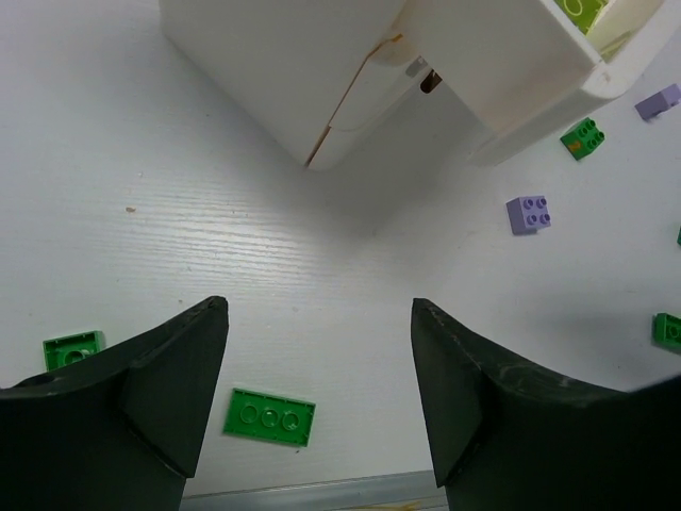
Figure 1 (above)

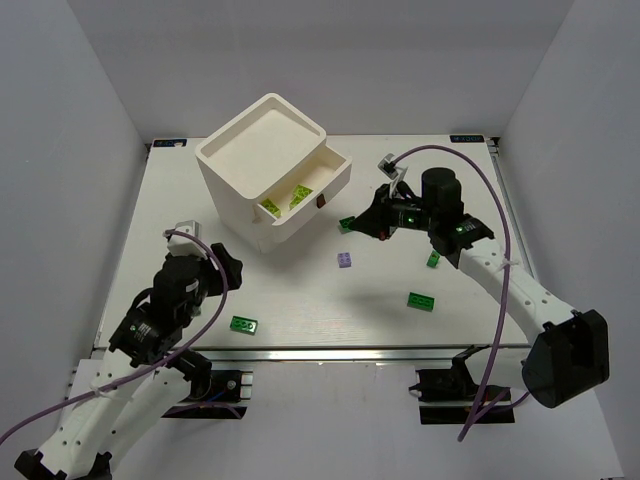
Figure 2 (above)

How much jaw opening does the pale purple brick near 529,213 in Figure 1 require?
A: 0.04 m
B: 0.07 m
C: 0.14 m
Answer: A
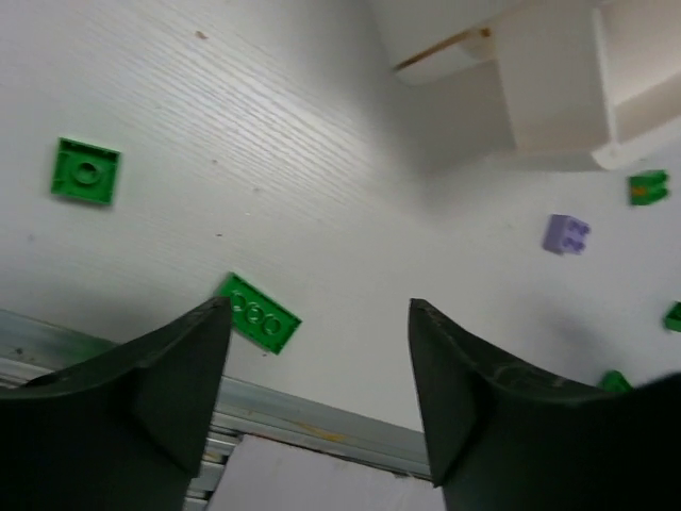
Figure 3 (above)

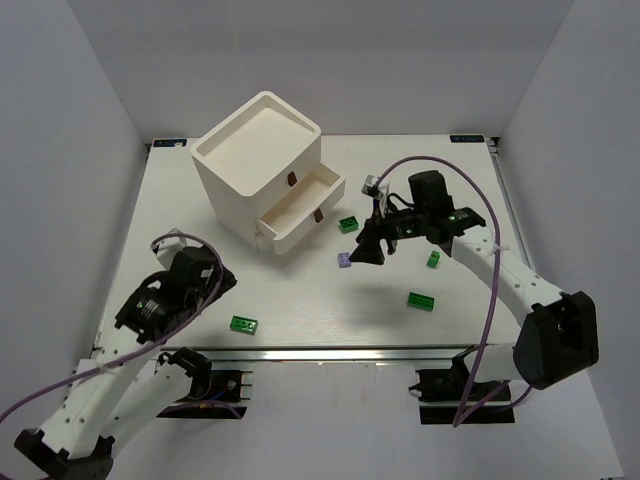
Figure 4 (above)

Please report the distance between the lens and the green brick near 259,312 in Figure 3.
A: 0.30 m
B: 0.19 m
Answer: A
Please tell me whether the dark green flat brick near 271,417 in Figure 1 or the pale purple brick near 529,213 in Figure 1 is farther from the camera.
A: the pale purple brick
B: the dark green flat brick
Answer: A
